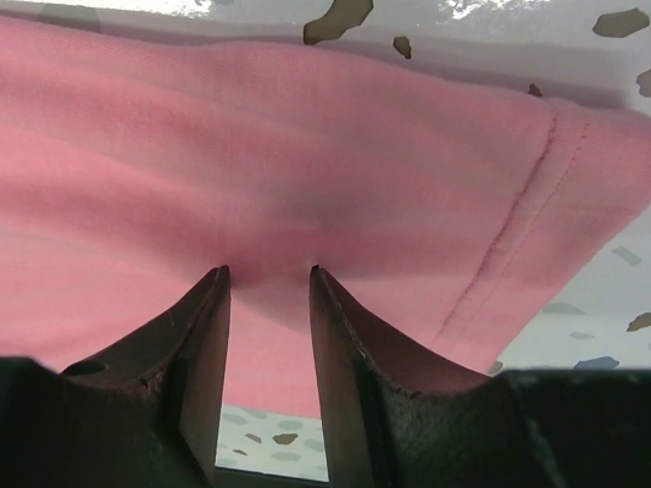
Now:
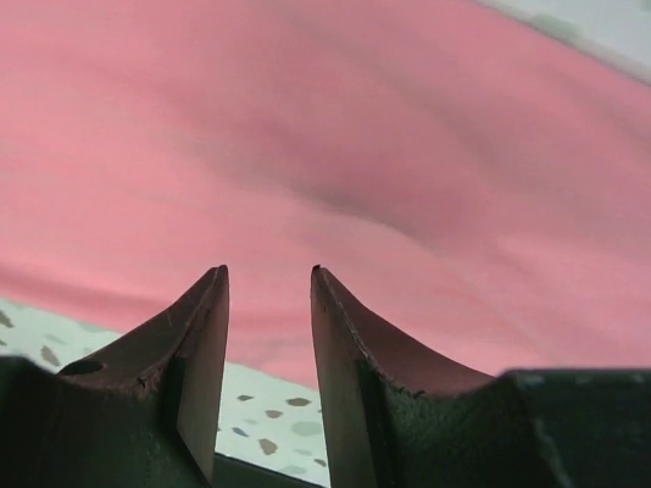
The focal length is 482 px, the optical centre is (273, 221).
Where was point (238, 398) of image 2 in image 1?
hidden
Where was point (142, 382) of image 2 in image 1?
on the gripper
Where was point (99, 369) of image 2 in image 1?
on the gripper
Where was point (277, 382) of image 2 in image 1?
hidden
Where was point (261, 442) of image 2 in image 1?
hidden
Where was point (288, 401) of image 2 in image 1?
hidden
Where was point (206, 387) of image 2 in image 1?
on the gripper
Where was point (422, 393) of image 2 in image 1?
on the gripper
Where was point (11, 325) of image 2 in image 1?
out of view
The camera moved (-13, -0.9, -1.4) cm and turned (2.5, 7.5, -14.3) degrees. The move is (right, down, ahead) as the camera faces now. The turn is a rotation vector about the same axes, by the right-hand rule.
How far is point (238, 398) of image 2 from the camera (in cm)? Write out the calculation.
In image 1: hidden, so can't triangulate
Depth: about 28.3 cm
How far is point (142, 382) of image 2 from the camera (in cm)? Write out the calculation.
In image 1: it moves with the camera, so can't triangulate
Depth: about 6.0 cm
